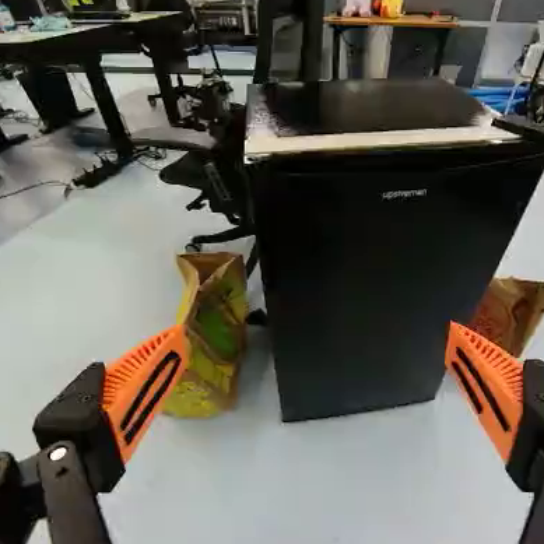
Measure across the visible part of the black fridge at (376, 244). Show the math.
Physical size: about 44.9 cm
Endpoints: (258, 255), (513, 232)
Size in pixels = sqrt((513 - 258)^2 + (255 - 232)^2) = 256 px
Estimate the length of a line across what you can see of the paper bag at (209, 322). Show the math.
Physical size: about 48.2 cm
Endpoints: (201, 417), (216, 253)
Size in pixels = sqrt((216 - 201)^2 + (417 - 253)^2) = 165 px
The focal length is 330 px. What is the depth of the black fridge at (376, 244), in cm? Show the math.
Distance = focal length * physical size / size in pixels = 330 * 44.9 / 256 = 57.9 cm
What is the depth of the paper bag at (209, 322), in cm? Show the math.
Distance = focal length * physical size / size in pixels = 330 * 48.2 / 165 = 96.4 cm
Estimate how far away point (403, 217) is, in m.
0.532
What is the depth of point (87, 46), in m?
1.587
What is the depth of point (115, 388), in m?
0.127
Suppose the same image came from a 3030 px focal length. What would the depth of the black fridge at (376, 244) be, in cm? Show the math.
Distance = focal length * physical size / size in pixels = 3030 * 44.9 / 256 = 531.4 cm
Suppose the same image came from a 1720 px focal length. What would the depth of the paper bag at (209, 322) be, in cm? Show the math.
Distance = focal length * physical size / size in pixels = 1720 * 48.2 / 165 = 502.4 cm
